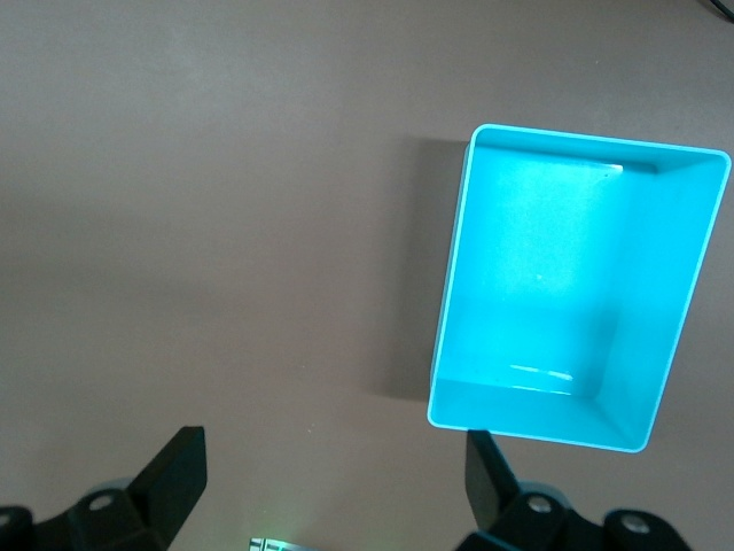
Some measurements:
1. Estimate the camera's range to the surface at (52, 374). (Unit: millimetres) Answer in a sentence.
It's about 622 mm away.
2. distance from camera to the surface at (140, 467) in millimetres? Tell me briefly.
650 mm.
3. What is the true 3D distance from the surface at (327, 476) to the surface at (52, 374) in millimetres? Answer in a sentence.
My estimate is 416 mm.
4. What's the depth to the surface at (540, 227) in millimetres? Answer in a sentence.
Its depth is about 529 mm.
